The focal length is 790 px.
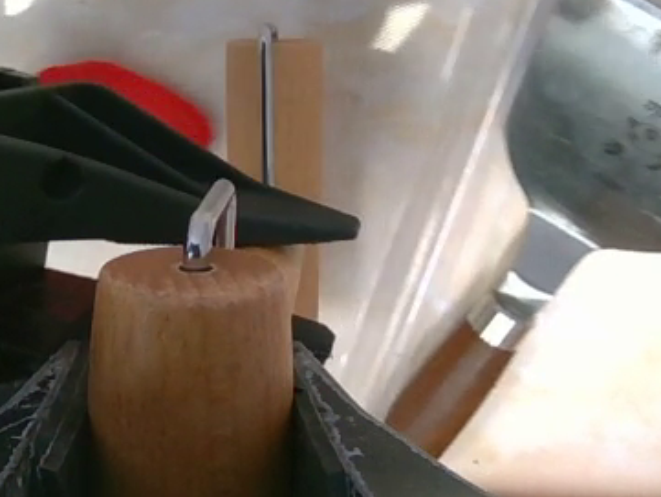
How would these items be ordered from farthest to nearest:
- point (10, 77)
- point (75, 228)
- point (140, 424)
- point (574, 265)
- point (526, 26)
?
point (574, 265) > point (526, 26) > point (10, 77) > point (75, 228) > point (140, 424)

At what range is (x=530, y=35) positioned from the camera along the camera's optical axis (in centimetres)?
25.8

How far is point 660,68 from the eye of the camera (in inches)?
8.93

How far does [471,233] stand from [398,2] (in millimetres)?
82

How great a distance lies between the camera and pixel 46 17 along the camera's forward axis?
0.288 m

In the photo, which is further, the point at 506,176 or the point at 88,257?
the point at 88,257

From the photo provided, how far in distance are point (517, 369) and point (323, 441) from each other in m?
0.214

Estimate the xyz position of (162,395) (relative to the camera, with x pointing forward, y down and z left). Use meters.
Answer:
(0.096, 0.018, 0.021)

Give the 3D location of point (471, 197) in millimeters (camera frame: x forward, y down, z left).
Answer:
(281, -18, -47)

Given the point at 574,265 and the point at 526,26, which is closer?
the point at 526,26

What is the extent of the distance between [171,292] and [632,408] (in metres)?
0.242

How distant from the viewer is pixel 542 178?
268 mm

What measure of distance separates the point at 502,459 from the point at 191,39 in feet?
0.644

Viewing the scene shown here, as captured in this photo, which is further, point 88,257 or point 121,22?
point 88,257

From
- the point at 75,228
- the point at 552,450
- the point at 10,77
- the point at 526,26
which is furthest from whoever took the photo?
the point at 552,450

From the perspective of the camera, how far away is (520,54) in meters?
0.261

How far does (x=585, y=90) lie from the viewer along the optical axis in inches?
9.45

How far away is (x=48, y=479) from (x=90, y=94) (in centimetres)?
12.0

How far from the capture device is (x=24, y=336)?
16.4 cm

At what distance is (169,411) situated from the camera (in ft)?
0.314

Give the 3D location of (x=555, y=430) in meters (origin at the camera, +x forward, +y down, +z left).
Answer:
(0.306, 0.067, -0.081)

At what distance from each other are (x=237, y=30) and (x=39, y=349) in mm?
153

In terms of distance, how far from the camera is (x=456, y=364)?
0.933 feet
